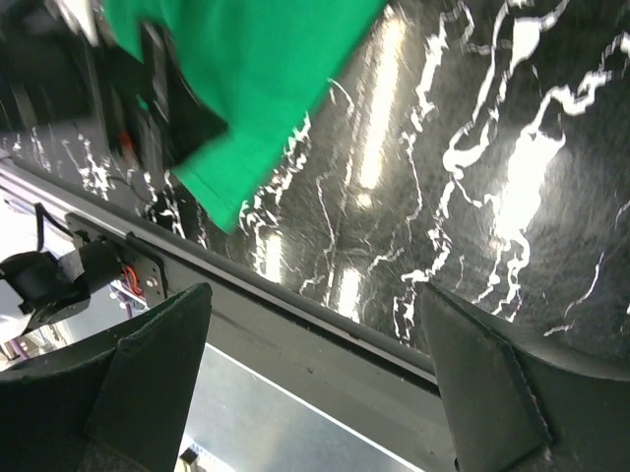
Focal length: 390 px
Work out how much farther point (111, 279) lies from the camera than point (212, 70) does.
8.3 in
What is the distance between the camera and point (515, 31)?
8.1 in
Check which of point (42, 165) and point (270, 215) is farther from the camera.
Point (42, 165)
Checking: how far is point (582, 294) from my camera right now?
9.9 in
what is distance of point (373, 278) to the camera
13.2 in
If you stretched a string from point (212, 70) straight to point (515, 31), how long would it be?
8.8 in
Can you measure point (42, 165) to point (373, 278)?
20.3 in
